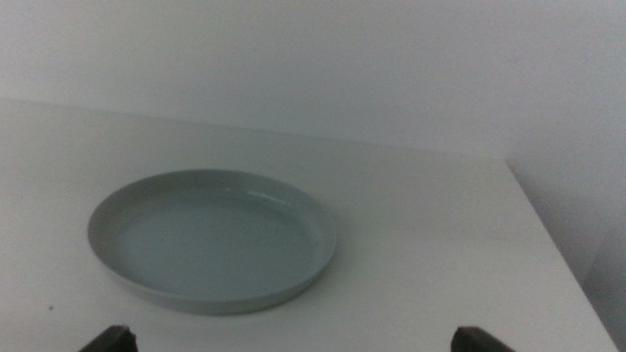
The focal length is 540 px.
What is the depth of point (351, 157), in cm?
60.6
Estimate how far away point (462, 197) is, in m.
0.550
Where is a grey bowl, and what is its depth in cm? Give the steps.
Location: (215, 239)
Edge pixels: (89, 242), (335, 242)
Size in pixels = 335 - 89 = 246 px
Physical size: about 19.1 cm
Depth = focal length * physical size / size in pixels = 540 * 19.1 / 246 = 41.9 cm
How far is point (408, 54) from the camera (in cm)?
59.2
